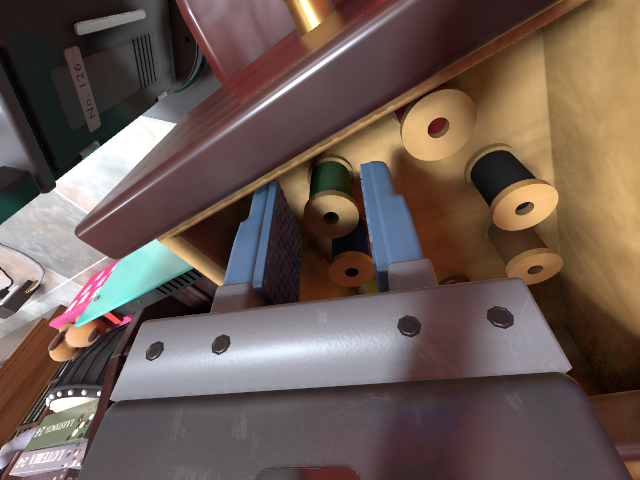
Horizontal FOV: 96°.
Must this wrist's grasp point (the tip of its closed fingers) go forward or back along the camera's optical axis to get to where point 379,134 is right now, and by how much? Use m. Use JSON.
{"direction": "forward", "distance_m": 0.021}

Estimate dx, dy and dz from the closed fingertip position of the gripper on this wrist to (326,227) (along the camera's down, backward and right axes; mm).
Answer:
(9, -13, 0)

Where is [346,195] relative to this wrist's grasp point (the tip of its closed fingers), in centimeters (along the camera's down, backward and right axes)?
(-0.5, -0.3, 0.9)

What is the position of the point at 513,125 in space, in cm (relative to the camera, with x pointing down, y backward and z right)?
(-5.8, -14.7, 9.9)

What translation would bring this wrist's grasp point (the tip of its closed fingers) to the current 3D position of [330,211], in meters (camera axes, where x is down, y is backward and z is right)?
(0.002, -0.007, 0.002)

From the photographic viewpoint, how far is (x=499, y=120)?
0.14 meters

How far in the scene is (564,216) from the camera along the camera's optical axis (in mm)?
174

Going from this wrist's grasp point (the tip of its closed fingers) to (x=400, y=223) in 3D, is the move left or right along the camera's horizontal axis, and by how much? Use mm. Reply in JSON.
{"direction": "right", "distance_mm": 21}

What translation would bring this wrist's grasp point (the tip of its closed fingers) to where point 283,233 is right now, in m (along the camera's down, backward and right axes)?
(0.013, 0.016, -0.018)

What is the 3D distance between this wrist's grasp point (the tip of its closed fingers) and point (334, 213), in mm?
18

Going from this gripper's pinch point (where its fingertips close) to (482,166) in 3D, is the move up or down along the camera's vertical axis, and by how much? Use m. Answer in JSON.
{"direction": "up", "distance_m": 0.023}

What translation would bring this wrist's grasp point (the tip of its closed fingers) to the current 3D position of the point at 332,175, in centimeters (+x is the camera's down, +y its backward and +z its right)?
(-1.7, -1.7, 0.3)

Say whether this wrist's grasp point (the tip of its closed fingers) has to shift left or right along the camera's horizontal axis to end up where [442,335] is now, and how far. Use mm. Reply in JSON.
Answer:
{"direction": "right", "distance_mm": 21}

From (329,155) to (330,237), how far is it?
4.6 centimetres

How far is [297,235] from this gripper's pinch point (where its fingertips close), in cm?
2.0

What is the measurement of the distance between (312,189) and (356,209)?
1.04 inches

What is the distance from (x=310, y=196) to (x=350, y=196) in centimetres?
2.1

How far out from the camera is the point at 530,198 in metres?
0.13

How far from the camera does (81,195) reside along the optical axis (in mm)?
847

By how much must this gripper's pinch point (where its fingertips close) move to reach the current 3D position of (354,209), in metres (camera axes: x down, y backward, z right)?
(0.001, -0.005, 0.013)
